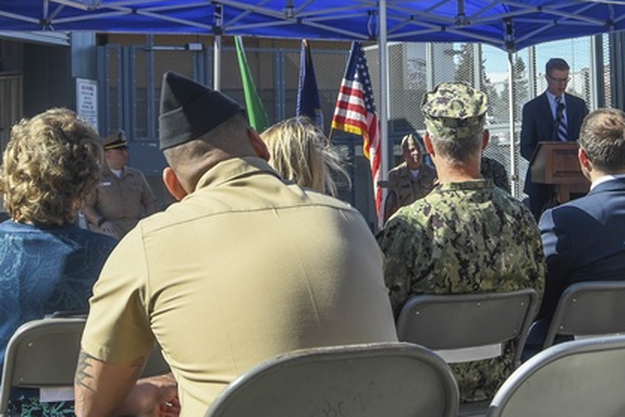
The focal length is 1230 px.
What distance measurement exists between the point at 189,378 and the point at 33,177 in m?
1.53

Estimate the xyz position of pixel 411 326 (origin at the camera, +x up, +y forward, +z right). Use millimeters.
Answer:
(-388, 4058, 328)

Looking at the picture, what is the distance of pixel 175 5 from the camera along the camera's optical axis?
1118 cm

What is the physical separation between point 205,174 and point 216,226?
279 mm

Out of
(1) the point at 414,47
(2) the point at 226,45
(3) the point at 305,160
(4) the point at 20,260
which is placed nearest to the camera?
(4) the point at 20,260

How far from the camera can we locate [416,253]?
4286 mm

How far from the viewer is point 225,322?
8.71 feet

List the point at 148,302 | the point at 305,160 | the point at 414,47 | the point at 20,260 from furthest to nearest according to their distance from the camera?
the point at 414,47, the point at 305,160, the point at 20,260, the point at 148,302

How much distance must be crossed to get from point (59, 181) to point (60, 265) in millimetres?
276

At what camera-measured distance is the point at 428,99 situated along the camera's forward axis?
466cm

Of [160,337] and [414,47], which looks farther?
[414,47]

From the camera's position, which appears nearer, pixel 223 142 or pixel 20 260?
pixel 223 142

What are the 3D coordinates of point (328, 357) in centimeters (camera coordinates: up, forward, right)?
(-30, 250, 3)

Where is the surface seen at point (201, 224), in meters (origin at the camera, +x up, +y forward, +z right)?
(-0.04, 2.72, -0.25)

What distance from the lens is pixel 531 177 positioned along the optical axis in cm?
1087

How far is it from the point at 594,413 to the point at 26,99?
19.8m

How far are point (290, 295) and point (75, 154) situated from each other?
1.67 metres

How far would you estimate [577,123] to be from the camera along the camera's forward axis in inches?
462

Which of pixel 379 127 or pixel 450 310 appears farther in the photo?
pixel 379 127

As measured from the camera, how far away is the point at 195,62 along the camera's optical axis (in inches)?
679

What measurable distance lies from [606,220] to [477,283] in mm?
841

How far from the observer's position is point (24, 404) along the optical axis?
3.84 m

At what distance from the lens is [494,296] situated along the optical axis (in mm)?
4191
